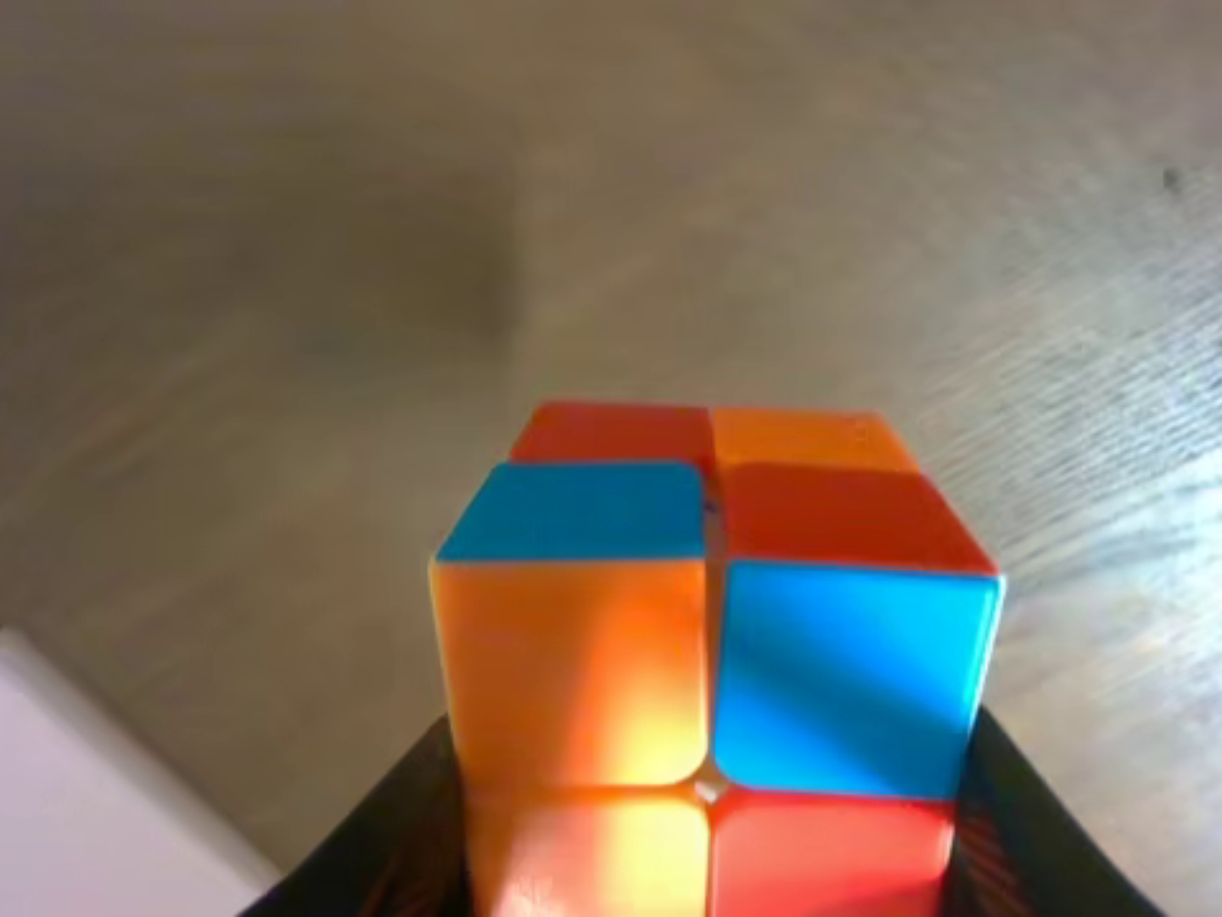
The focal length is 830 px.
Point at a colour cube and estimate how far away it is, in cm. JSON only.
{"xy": [716, 584], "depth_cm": 6.9}
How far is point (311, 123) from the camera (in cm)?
18.0
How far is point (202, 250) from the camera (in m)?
0.19
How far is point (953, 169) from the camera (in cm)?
18.0
